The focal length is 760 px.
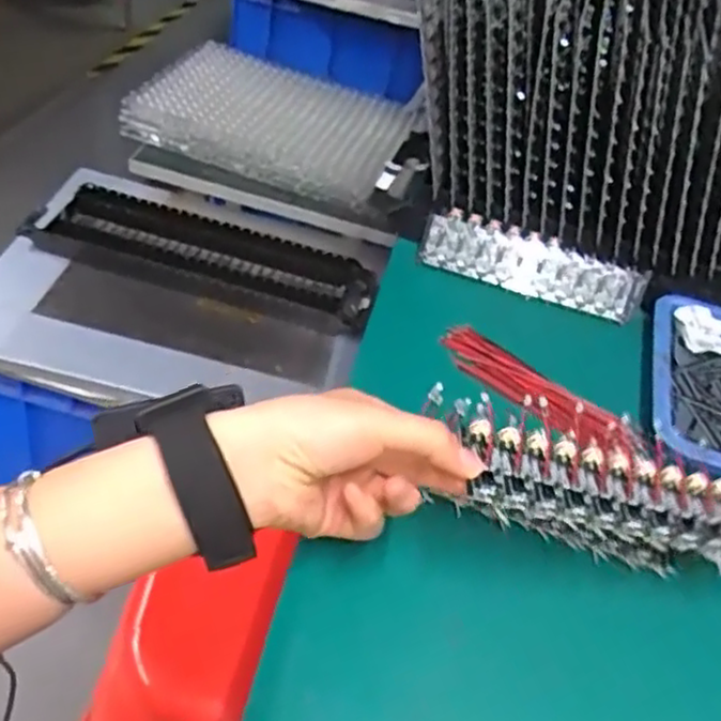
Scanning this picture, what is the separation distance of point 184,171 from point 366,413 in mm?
903

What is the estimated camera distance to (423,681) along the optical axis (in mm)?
360

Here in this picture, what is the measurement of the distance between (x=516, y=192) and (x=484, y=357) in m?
0.189

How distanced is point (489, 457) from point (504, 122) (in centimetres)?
34.3

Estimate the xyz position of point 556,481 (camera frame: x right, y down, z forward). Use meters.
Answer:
(0.095, 0.058, 0.366)

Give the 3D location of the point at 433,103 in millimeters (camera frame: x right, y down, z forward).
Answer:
(59, -207, 612)

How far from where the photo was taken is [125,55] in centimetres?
262.2

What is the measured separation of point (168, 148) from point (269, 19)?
0.489 meters

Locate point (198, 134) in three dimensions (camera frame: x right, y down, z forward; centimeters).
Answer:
(-24.3, -33.9, 113.9)

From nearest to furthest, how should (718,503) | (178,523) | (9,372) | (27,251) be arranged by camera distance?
(178,523)
(718,503)
(9,372)
(27,251)

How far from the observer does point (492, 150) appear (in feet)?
2.027

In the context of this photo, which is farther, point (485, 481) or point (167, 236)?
point (167, 236)

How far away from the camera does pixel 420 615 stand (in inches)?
14.93

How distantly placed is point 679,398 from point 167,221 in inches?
30.81

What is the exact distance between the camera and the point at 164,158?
45.08 inches

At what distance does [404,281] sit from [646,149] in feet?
0.681

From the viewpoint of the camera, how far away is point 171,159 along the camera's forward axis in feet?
3.712

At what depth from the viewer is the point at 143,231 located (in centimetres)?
108.4

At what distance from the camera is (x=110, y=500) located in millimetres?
313

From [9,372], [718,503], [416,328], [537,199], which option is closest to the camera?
[718,503]

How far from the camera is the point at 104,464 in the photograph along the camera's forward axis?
1.047ft

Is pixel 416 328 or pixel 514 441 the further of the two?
pixel 416 328

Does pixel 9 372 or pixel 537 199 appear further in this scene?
pixel 9 372
